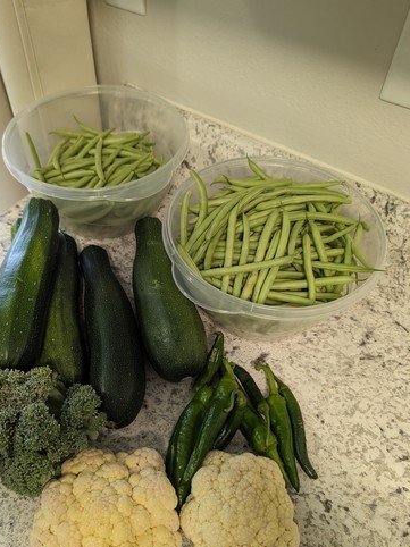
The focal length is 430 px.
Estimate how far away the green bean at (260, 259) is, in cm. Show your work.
Opposite edges: (275, 210), (244, 299)
Real size ~ 16.4 cm
Size in pixels = sqrt((275 - 244)**2 + (299 - 210)**2) = 94 px
Distance from the camera = focal length * real size / size in pixels = 430 * 16.4 / 94 = 75.0 cm
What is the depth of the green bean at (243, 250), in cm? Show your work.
Opposite edges: (247, 216), (237, 297)
Real size ~ 14.2 cm
Size in pixels = sqrt((247 - 237)**2 + (297 - 216)**2) = 82 px
Distance from the camera = focal length * real size / size in pixels = 430 * 14.2 / 82 = 74.5 cm
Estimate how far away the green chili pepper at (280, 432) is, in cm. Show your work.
Opposite edges: (265, 363), (296, 491)
Real size ~ 20.1 cm
Size in pixels = sqrt((296 - 265)**2 + (491 - 363)**2) = 132 px
Distance from the camera = focal length * real size / size in pixels = 430 * 20.1 / 132 = 65.5 cm
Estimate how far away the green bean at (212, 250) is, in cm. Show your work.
Opposite edges: (219, 227), (205, 269)
Real size ~ 7.9 cm
Size in pixels = sqrt((219 - 205)**2 + (269 - 227)**2) = 44 px
Distance from the camera = focal length * real size / size in pixels = 430 * 7.9 / 44 = 77.2 cm
